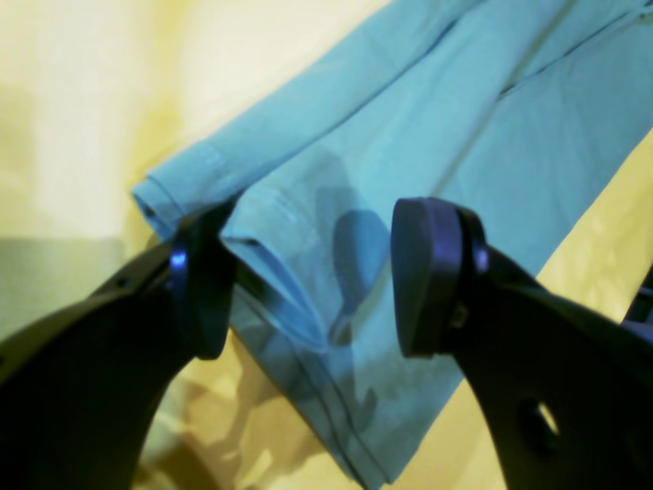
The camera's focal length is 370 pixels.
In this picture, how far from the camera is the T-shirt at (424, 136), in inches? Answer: The T-shirt at (424, 136) sits about 6.6 in away.
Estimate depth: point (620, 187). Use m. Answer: Its depth is about 0.289 m.
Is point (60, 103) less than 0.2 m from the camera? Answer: Yes.
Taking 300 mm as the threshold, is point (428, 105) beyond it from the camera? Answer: No.
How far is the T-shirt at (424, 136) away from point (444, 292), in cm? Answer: Estimated: 10.7 cm.
